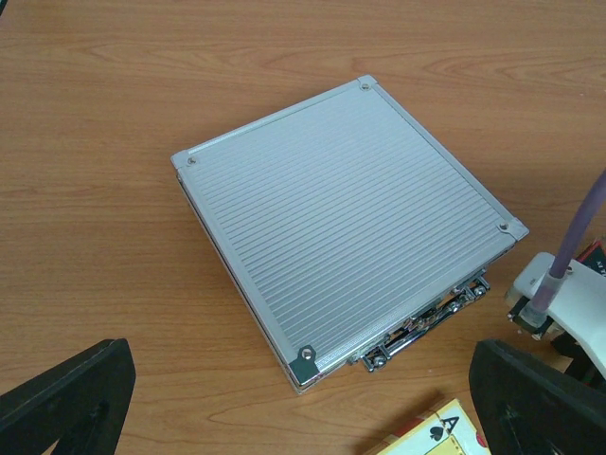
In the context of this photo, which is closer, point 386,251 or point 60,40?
point 386,251

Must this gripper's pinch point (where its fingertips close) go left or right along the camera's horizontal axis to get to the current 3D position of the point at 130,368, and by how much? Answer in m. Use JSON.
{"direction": "left", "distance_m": 0.044}

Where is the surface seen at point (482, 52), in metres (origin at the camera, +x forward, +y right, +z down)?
(0.472, 0.236, -0.227)

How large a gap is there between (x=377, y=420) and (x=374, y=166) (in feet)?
0.665

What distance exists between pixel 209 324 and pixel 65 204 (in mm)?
179

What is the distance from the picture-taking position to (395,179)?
0.966ft

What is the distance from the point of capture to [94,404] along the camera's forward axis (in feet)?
0.258

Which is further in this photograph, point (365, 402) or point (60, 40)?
point (60, 40)

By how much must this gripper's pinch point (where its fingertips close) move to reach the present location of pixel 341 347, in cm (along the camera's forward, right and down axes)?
(13.7, 2.6, 4.0)

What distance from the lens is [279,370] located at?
301 mm

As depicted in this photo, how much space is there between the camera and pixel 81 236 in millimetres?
331

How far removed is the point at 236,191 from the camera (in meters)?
0.285

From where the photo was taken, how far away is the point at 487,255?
0.263 meters

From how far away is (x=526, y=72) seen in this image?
18.31 inches

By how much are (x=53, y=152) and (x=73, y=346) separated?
0.637 ft

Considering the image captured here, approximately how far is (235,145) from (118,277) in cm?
15.2

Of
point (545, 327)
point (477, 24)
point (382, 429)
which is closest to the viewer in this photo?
point (545, 327)

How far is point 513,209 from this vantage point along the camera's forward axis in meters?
0.382

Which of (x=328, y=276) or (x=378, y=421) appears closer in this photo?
(x=328, y=276)

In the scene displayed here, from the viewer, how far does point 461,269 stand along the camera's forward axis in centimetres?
25.8

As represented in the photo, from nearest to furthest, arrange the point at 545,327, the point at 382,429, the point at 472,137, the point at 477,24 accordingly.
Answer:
the point at 545,327, the point at 382,429, the point at 472,137, the point at 477,24

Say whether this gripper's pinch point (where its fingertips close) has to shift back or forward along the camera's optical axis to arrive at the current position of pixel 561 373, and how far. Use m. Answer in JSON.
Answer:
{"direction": "back", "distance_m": 0.025}

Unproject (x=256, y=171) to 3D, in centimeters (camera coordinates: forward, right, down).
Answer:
(29.3, -3.4, -4.6)

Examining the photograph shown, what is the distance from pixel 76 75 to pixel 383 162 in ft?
1.149

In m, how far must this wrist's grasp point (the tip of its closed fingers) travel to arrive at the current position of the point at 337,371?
0.227

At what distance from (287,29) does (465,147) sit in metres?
0.259

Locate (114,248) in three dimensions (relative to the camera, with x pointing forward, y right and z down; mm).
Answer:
(329, -166, 17)
